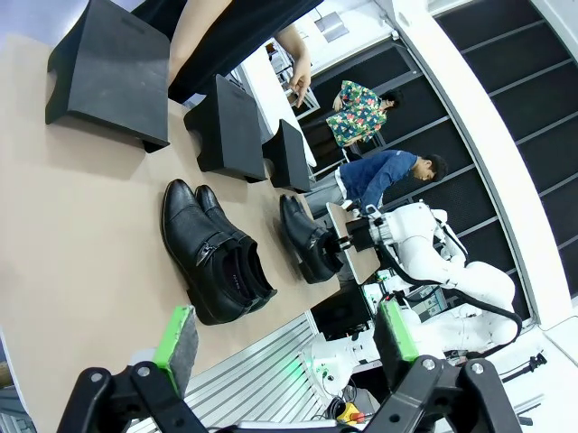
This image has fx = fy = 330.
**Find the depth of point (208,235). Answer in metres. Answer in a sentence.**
It's 0.53 m away.

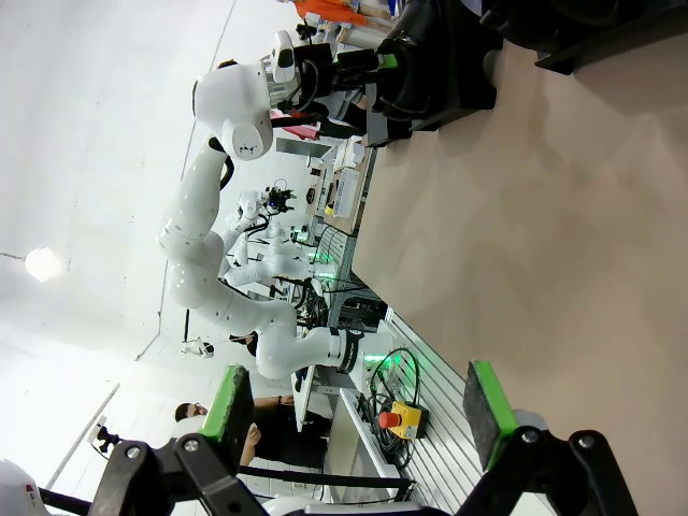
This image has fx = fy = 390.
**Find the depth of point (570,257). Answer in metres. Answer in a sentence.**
It's 0.36 m away.

